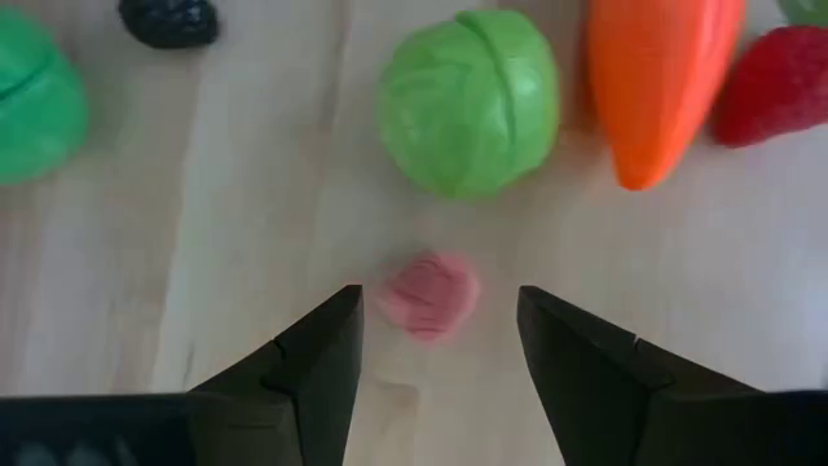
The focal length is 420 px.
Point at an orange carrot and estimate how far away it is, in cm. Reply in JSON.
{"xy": [660, 78], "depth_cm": 10.8}
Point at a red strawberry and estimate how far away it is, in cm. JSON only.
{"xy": [776, 84], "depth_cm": 12.1}
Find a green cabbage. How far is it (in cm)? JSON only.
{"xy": [468, 100], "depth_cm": 10.0}
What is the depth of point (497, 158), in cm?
10.6
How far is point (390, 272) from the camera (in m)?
0.140
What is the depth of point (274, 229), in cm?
14.1
